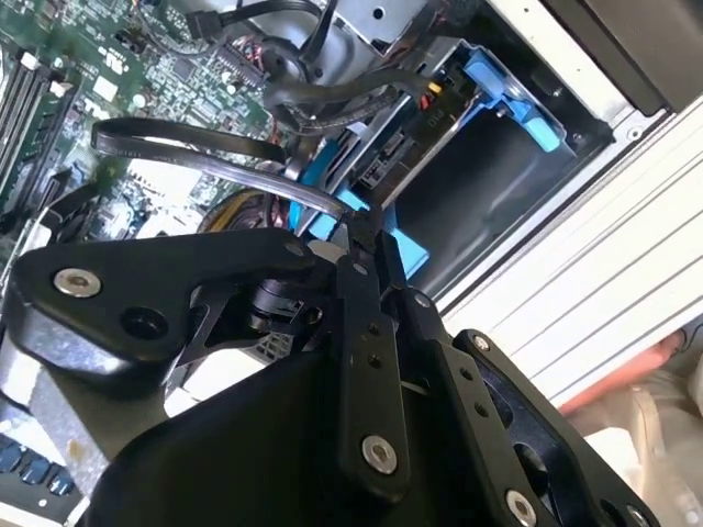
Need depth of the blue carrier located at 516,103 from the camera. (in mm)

185 mm

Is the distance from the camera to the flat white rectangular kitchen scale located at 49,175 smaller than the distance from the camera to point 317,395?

flat white rectangular kitchen scale not visible

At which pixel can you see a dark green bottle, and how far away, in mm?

no dark green bottle visible

